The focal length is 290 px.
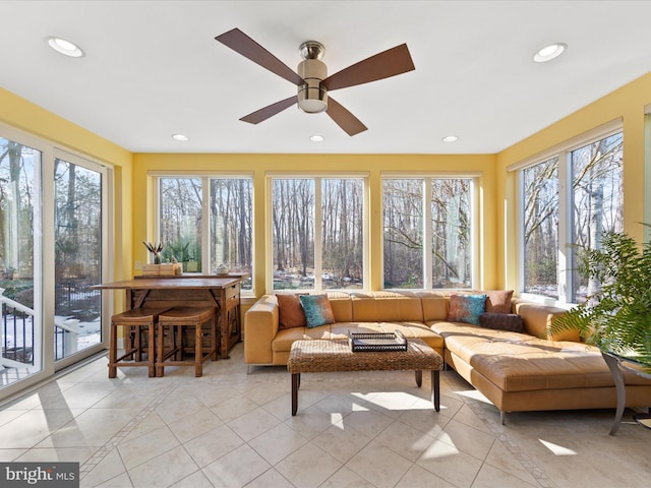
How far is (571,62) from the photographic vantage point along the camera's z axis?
201cm

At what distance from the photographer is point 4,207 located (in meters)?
2.47

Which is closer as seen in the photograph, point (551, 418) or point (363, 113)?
point (551, 418)

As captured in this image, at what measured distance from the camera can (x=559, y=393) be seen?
206 centimetres

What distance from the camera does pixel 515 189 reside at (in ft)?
12.7

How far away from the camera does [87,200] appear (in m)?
3.42

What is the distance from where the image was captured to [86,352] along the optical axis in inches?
133

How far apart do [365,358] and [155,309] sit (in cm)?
254

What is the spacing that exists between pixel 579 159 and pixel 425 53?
7.43 feet

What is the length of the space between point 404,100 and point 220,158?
2.58 meters

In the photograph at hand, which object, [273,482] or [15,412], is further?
[15,412]

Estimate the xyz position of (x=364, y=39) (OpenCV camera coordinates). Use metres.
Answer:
(0.24, -1.25, 1.75)

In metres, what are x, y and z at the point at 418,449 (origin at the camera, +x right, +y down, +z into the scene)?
(0.59, 1.30, 1.81)

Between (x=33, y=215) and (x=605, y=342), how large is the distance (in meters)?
4.70

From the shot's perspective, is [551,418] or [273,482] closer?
[273,482]

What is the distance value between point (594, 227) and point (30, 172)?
17.7 ft

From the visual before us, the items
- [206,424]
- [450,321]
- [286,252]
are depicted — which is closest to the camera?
[206,424]

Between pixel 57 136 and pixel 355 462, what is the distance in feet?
12.5

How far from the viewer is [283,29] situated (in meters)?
1.68

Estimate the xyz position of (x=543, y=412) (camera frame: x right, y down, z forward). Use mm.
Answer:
(1698, 1310, 2242)

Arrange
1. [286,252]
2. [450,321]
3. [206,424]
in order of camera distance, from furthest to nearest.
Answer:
[286,252] → [450,321] → [206,424]

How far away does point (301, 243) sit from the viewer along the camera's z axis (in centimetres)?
410

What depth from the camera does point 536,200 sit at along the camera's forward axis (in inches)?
140
